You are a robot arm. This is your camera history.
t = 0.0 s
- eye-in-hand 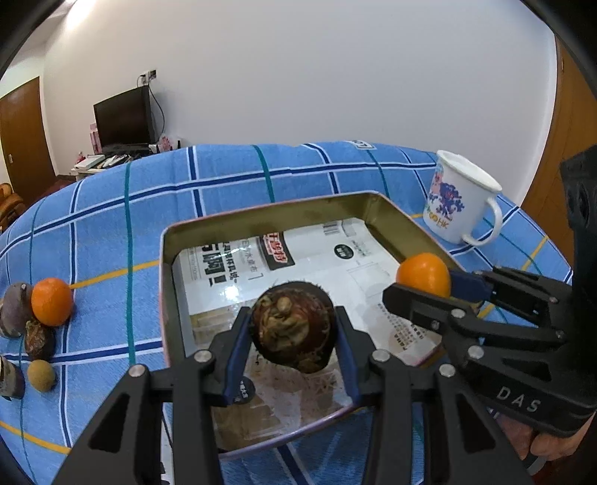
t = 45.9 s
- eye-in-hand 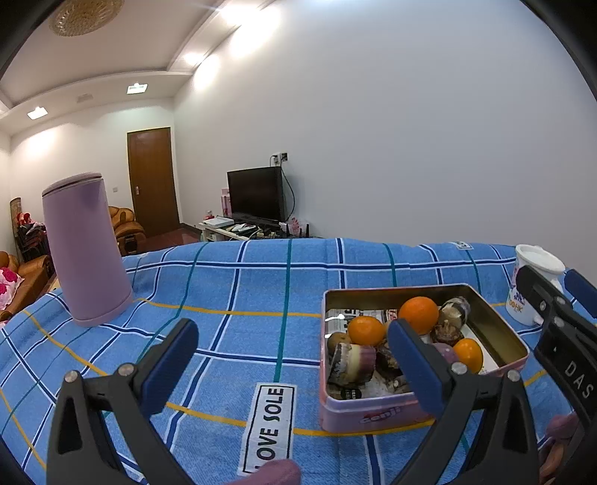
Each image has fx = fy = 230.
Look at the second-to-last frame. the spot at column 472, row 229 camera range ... 226 mm
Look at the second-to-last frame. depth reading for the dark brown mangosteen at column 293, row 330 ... 94 mm
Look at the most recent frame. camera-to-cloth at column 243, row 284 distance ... 334 mm
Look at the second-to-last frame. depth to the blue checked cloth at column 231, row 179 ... 227 mm
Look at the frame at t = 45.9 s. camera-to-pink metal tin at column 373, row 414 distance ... 120 mm
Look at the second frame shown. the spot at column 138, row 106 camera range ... 2854 mm
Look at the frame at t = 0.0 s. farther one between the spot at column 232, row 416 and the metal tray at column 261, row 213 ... the metal tray at column 261, row 213
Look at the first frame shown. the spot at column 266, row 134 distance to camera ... 1162 mm
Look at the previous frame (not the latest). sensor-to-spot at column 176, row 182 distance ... 210 mm
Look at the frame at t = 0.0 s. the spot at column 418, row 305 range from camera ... 102 mm
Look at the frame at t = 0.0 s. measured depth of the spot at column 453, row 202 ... 216 mm
